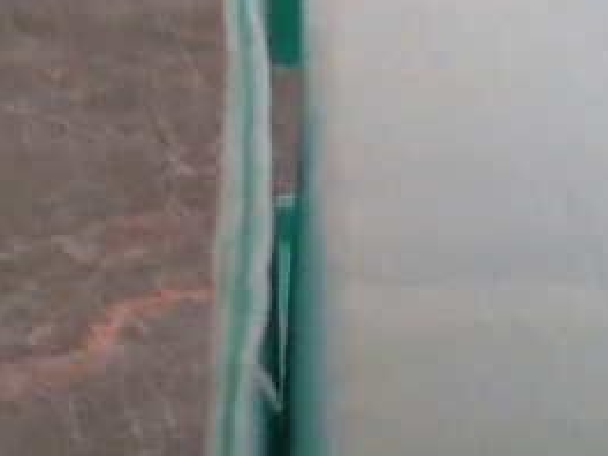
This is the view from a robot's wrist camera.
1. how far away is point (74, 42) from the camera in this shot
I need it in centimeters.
Approx. 30.9 cm
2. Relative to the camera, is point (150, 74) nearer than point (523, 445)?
No
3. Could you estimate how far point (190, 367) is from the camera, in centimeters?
Approx. 25.4 cm
